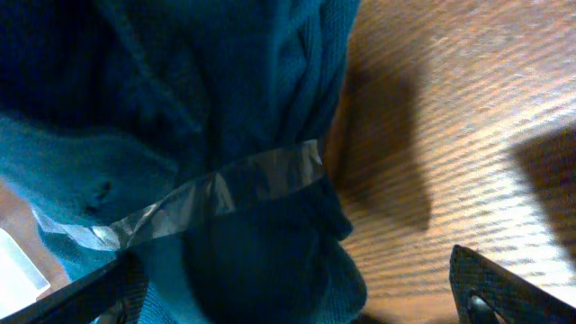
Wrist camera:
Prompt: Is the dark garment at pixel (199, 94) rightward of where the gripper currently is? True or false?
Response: false

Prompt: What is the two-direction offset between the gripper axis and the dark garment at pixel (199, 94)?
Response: 24 mm left, 54 mm up

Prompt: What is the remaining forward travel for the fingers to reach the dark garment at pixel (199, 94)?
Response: 9 mm

